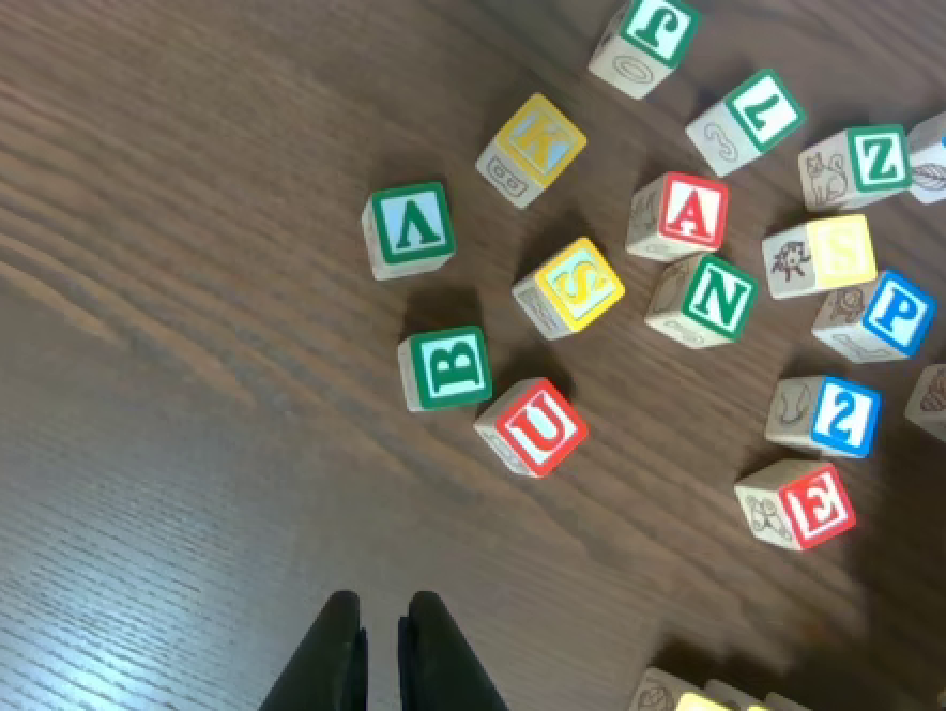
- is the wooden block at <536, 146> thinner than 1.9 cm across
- No.
